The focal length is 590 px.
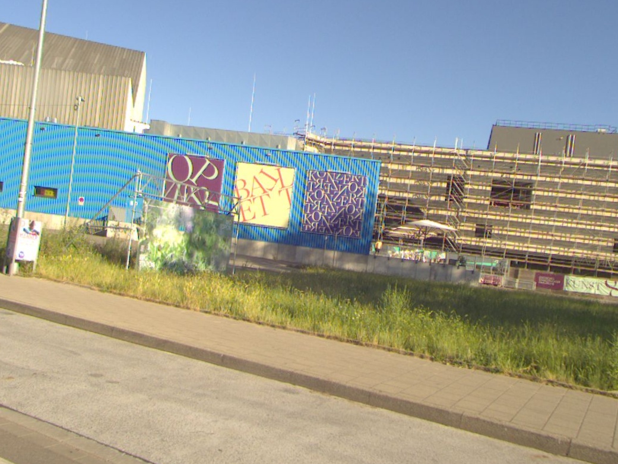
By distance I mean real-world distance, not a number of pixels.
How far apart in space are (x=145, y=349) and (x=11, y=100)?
67.6m

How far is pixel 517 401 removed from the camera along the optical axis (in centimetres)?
655

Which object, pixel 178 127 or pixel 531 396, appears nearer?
pixel 531 396

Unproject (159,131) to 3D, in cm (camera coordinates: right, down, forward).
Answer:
(-1245, -798, 4897)

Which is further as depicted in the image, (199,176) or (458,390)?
(199,176)

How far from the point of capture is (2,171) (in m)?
45.0

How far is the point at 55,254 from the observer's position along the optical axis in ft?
51.1

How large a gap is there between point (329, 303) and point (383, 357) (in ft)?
10.4

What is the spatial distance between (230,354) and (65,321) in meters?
3.00

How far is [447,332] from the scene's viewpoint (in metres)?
9.33

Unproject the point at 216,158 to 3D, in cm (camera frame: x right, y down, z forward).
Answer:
(-688, -524, 4381)

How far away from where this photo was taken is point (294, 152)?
43.3m

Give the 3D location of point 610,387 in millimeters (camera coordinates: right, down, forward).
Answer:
(3994, 1977, 7719)

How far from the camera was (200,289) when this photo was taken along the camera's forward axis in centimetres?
1170

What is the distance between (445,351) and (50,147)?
42821 millimetres

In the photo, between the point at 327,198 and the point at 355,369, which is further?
the point at 327,198

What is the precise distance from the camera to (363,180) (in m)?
42.9

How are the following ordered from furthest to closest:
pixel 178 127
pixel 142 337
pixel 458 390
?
pixel 178 127 → pixel 142 337 → pixel 458 390

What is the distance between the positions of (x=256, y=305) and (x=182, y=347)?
355cm

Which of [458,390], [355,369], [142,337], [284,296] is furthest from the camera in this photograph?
[284,296]

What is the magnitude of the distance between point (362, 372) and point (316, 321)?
315 cm

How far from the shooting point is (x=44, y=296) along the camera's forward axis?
34.7ft

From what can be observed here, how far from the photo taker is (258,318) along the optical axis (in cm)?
1038
